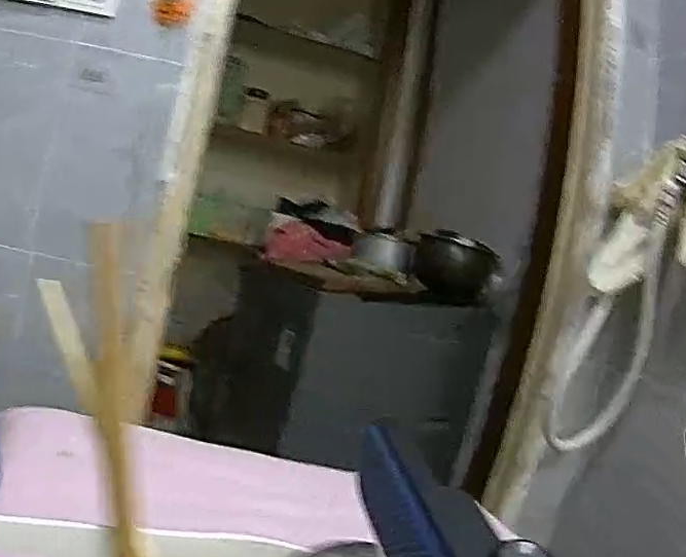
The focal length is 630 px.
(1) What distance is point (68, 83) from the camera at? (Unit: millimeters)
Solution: 756
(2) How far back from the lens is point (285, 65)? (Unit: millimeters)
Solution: 2192
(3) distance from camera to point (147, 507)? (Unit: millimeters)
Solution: 424
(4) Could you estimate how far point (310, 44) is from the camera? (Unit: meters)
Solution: 2.209
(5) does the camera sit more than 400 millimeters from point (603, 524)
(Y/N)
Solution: Y
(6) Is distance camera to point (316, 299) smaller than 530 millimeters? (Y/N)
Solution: N
